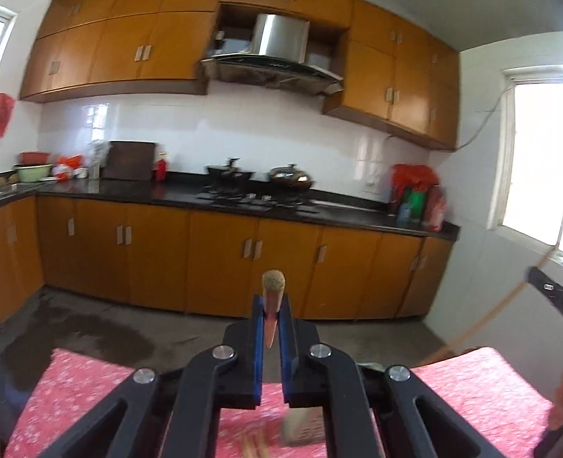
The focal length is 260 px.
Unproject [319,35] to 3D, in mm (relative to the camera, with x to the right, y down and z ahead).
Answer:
(298, -1451, 1505)

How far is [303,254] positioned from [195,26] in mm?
1578

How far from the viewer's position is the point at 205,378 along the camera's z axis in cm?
5.8

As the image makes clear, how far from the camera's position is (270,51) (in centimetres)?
134.3

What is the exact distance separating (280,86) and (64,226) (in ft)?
5.63

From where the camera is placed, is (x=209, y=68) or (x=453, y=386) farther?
(x=209, y=68)

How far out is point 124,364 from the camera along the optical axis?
0.97 m

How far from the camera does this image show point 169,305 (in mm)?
1419

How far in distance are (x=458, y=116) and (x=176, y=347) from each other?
2.63 meters

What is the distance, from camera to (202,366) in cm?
6.3

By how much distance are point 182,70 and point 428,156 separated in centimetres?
212.5

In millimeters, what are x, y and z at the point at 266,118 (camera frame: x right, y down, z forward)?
(-102, -805, 1751)

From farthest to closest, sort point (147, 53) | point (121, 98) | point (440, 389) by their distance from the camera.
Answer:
1. point (121, 98)
2. point (147, 53)
3. point (440, 389)

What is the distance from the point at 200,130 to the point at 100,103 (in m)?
0.92

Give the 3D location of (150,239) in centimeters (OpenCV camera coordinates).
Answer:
(-72.1, 5.0, 128.7)

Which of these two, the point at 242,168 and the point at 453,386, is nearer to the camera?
the point at 453,386

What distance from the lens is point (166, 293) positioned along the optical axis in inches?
54.81

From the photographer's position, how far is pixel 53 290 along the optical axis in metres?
1.27

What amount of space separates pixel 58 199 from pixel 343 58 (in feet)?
6.69

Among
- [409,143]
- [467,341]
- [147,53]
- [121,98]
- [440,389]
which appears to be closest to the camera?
[440,389]

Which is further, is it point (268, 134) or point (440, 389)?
point (268, 134)

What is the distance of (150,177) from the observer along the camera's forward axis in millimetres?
1649

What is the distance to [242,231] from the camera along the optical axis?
4.489ft
